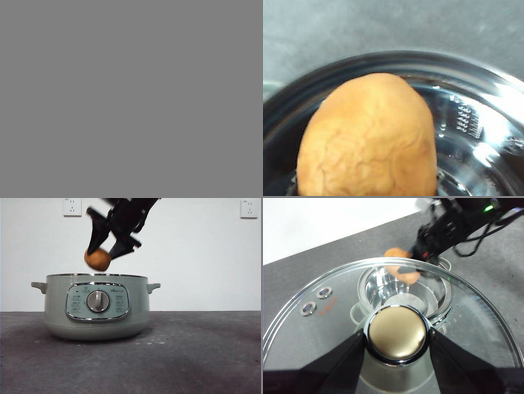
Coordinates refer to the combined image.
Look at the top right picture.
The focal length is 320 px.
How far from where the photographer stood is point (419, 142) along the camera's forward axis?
10.6 cm

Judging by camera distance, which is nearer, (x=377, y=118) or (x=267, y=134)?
(x=377, y=118)

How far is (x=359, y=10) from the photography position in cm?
42.5

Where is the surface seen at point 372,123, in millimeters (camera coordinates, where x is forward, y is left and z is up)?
(100, 6, -8)

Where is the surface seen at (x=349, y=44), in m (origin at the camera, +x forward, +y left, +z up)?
(0.402, 0.055, 0.066)

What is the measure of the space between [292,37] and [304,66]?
5.2cm

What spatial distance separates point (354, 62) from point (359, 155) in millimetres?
134

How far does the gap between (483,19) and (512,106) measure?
22.5cm

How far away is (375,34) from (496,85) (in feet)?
0.769

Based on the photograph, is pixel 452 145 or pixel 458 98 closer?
pixel 458 98

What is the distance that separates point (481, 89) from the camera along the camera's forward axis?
0.200m

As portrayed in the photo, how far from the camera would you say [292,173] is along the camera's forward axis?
0.121 metres

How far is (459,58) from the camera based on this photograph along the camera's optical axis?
0.682ft

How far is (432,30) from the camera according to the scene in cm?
39.5

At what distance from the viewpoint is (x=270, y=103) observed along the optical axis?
219 millimetres

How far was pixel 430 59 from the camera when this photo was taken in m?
0.213
